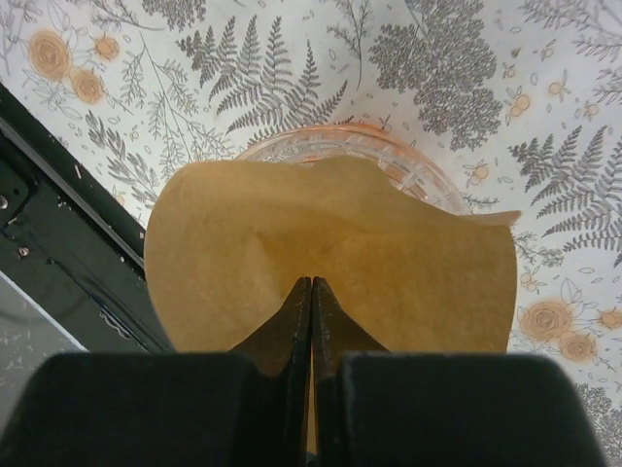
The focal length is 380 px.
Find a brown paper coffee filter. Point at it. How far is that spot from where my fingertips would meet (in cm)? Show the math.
Where the fingertips would meet: at (310, 287), depth ≈ 14.9 cm
Brown paper coffee filter: at (424, 276), depth ≈ 11.6 cm
Forward = object depth - fingertip depth = 11.6 - 14.9 = -3.3 cm
Right of the fingertips ≈ 3.5 cm
Down from the fingertips ≈ -0.7 cm
Total distance = √(forward² + right² + down²) = √((-3.3)² + 3.5² + (-0.7)²) = 4.9 cm
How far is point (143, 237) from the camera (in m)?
0.380
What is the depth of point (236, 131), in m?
0.330
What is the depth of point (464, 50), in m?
0.288
